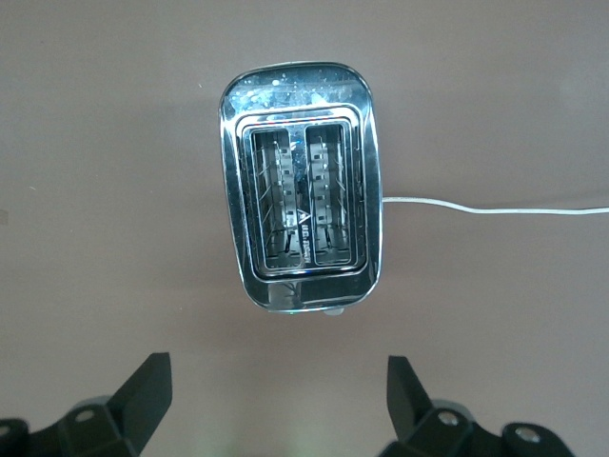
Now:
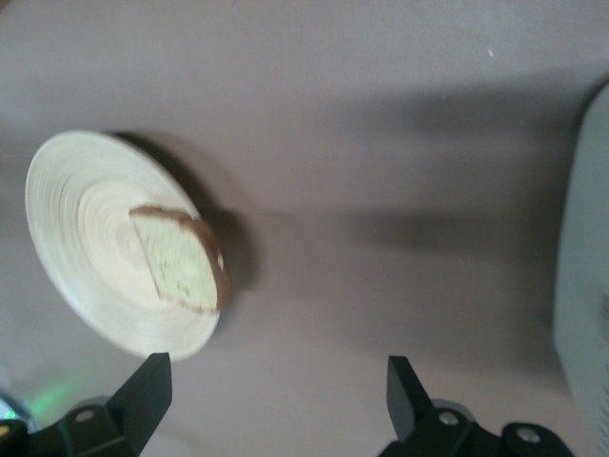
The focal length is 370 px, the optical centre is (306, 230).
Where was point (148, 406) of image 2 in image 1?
on the gripper
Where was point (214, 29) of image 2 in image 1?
[26, 57]
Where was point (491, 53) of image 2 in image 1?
[200, 85]
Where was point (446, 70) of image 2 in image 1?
[179, 93]
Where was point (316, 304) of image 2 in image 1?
[116, 253]
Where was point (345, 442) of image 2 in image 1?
hidden
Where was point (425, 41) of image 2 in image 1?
[166, 77]
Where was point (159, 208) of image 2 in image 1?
out of view
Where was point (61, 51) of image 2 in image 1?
out of view
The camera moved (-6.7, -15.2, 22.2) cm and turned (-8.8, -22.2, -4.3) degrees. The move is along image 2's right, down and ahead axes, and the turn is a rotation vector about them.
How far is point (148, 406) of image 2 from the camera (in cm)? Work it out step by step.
Same point in image 1: it moves with the camera, so can't triangulate
Depth ~ 12.9 cm
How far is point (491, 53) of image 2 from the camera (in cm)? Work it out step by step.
Same point in image 1: (200, 85)
Lens distortion: small
Without the rotation = (200, 85) rotated by (8.8, 22.2, 4.3) degrees = (358, 17)
Disparity in x = 358 - 491 = -133 px
Pixels from centre = 358 - 306 = 52 px
Depth = (focal length * move right - pixels from centre * move ahead) / disparity = (370 * (-6.7) - 52 * 22.2) / (-133) = (-2479 - 1154.4) / (-133) = -3633.4 / (-133) = 27.3 cm
